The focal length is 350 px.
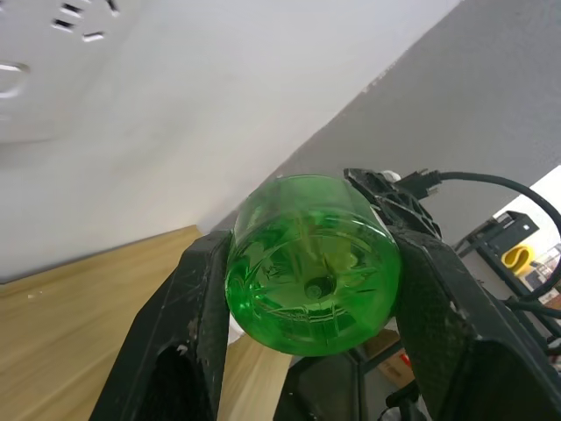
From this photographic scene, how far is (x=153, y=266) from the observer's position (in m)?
0.462

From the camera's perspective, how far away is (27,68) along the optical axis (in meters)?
0.116

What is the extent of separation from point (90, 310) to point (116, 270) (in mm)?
66

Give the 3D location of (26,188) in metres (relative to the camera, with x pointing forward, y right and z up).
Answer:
(0.193, -0.143, 0.012)

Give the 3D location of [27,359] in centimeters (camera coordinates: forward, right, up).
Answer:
(26.9, -19.9, -11.8)

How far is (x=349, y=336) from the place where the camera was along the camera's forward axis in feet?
0.287

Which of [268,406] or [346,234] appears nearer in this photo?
[346,234]

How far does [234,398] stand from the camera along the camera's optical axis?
42.2 centimetres

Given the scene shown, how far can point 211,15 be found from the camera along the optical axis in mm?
193

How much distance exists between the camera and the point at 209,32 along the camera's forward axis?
0.203 metres

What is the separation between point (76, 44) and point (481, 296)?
0.148 meters

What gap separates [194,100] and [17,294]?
22.5 centimetres

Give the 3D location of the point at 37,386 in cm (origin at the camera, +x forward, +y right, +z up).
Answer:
(26.1, -18.6, -13.6)

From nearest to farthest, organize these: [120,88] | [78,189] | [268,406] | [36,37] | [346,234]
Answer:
1. [346,234]
2. [36,37]
3. [120,88]
4. [78,189]
5. [268,406]

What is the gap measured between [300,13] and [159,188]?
0.656 feet

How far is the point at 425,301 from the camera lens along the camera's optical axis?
71 mm

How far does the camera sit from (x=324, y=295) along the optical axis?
0.086 metres

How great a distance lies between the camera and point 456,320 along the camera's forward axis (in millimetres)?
61

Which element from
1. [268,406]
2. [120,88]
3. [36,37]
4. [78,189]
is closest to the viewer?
[36,37]

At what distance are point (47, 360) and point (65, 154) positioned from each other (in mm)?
190

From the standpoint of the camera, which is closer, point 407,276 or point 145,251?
point 407,276

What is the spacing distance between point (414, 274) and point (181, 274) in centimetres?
5.1

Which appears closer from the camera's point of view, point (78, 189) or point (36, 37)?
point (36, 37)
